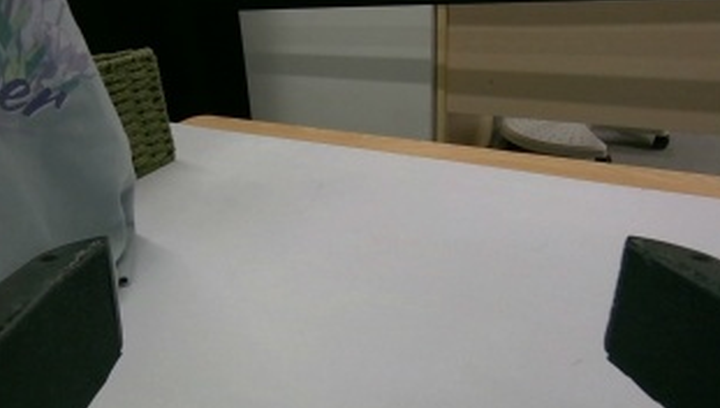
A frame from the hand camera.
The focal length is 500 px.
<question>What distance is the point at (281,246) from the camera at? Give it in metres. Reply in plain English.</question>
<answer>The point at (281,246) sits 0.364 metres from the camera.</answer>
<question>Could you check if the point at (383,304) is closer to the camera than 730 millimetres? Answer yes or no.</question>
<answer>Yes</answer>
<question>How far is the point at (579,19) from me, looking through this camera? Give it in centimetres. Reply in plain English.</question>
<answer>The point at (579,19) has a depth from the camera of 141.4 centimetres.</answer>
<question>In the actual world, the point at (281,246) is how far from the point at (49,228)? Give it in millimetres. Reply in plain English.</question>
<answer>The segment joining the point at (281,246) and the point at (49,228) has a length of 153 millimetres.</answer>
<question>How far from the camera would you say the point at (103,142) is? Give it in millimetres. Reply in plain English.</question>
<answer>The depth of the point at (103,142) is 313 millimetres.</answer>
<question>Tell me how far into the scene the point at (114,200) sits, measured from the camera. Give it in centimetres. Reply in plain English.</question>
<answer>The point at (114,200) is at a depth of 32.3 centimetres.</answer>
